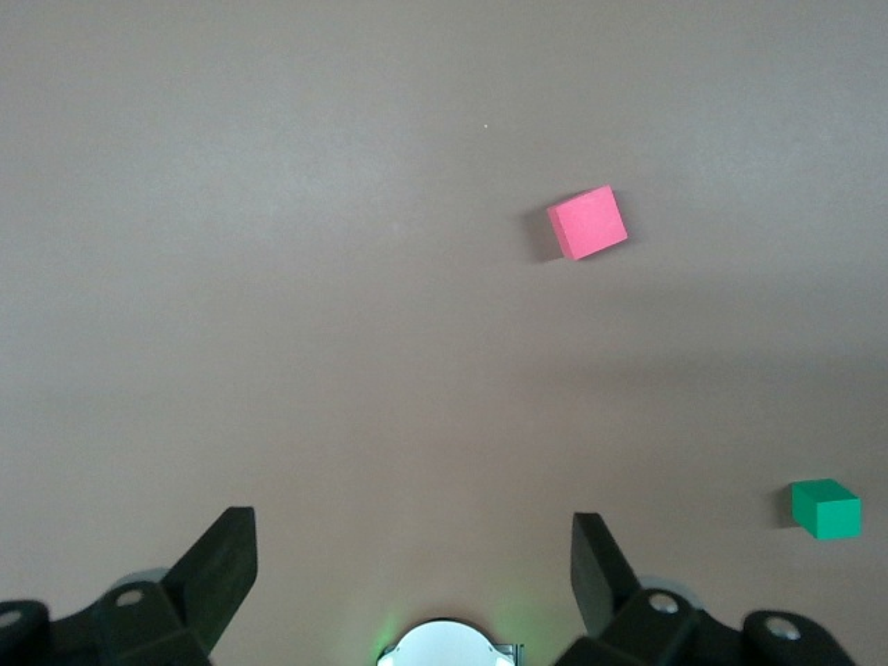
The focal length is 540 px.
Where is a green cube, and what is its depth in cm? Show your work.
Location: (824, 505)
Edges: (826, 479), (826, 539)
Size in pixels = 539 - 479 = 60 px
Actual size ≈ 7.2 cm
Depth = focal length · actual size / size in pixels = 540 · 7.2 / 60 = 64.8 cm
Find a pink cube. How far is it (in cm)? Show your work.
Location: (587, 222)
Edges: (556, 236), (618, 211)
Size in pixels = √((618 - 556)² + (236 - 211)²) = 67 px
Actual size ≈ 6.8 cm
Depth = focal length · actual size / size in pixels = 540 · 6.8 / 67 = 54.8 cm
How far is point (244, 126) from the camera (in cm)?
60.6
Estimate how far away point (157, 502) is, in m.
0.710
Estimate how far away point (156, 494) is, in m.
0.707
